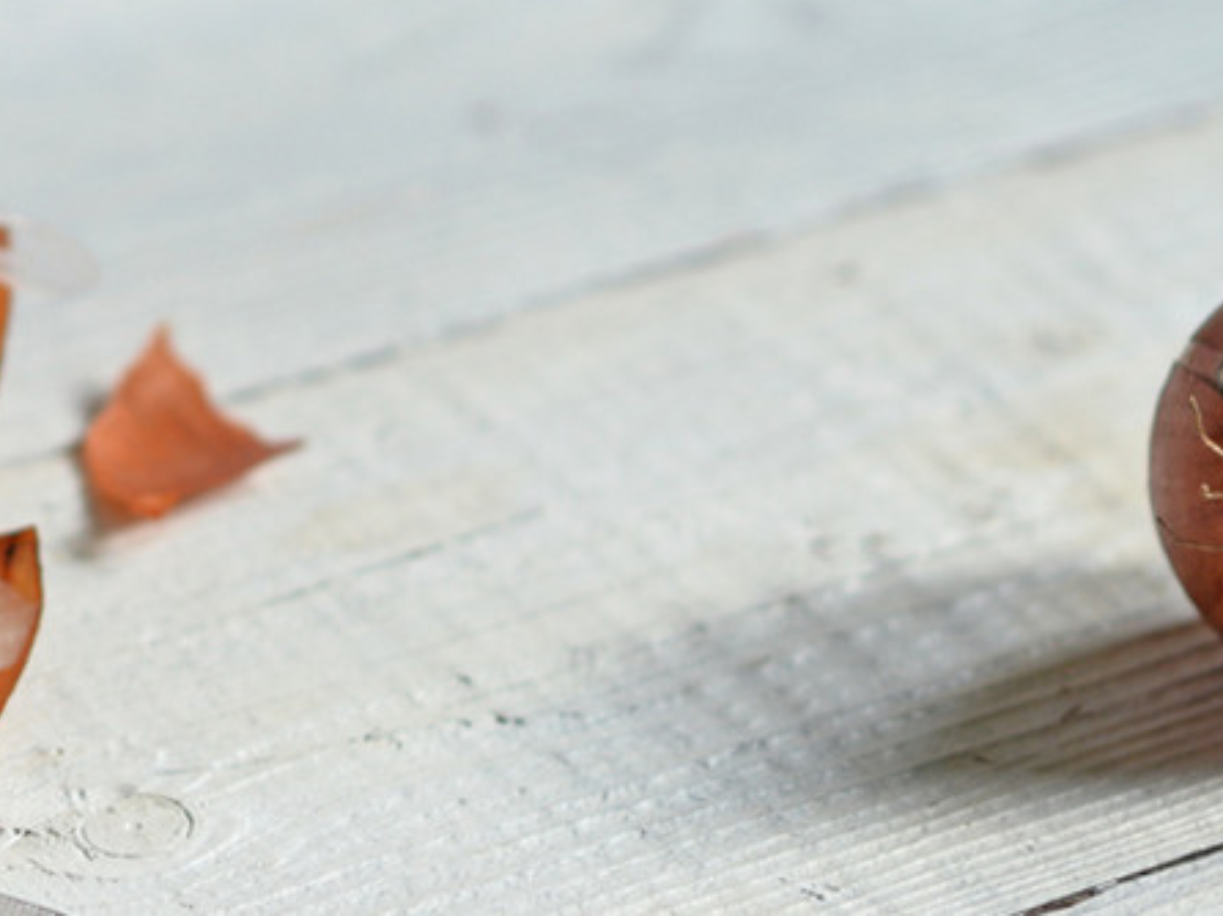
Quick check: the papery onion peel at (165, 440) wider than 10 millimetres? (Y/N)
Y
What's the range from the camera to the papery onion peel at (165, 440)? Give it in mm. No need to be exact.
734
